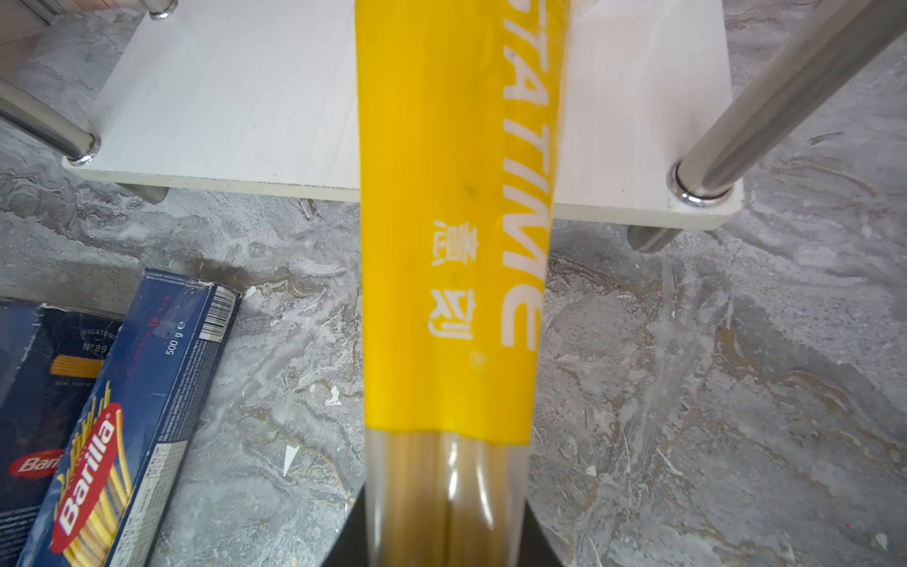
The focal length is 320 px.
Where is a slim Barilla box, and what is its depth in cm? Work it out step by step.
Position in the image: (108, 494)
Opposite edges: (82, 409), (185, 453)
Apparent size = sqrt((185 - 82)^2 + (453 - 409)^2) = 112 px
Physical size: about 7.9 cm
Distance from the camera = focal length * physical size / apparent size = 320 * 7.9 / 112 = 22.6 cm
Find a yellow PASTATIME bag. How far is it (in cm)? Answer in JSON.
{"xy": [461, 64], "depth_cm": 8.3}
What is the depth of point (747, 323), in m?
0.210
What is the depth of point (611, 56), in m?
0.212
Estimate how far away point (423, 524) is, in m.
0.067
